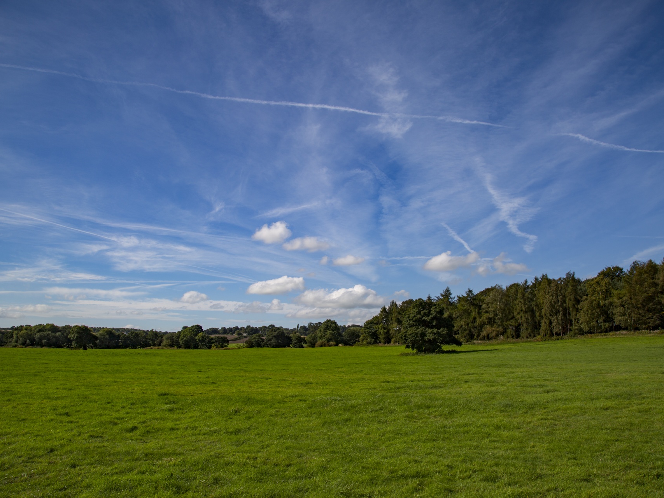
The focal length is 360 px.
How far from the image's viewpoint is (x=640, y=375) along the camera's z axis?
23784 millimetres

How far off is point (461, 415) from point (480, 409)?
1.51 metres

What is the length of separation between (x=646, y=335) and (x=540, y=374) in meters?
69.6

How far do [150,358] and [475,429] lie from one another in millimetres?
63523

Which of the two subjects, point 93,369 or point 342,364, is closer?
point 93,369

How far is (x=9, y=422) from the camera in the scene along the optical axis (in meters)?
15.8

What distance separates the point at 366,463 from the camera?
418 inches

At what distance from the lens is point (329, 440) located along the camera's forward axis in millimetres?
12943

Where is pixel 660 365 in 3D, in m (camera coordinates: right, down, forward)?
(26.66, 9.50, 28.53)

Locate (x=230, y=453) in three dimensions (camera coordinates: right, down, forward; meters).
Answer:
(-3.20, 6.54, 11.74)

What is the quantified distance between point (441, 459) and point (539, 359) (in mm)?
37844

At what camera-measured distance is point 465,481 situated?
30.2 ft

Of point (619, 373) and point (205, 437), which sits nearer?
point (205, 437)

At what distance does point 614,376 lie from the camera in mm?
23744

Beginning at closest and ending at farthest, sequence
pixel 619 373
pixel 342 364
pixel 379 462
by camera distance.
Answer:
pixel 379 462
pixel 619 373
pixel 342 364

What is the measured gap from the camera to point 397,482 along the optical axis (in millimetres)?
9274

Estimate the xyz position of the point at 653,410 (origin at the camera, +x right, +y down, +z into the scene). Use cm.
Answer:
(1350, 680, 1479)

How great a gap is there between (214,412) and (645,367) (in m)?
31.8

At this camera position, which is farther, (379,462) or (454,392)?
(454,392)

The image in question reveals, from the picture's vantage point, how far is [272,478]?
31.9 ft

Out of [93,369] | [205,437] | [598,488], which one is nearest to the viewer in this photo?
[598,488]

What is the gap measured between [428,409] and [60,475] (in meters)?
13.9

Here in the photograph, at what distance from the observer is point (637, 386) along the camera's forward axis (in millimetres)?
19931
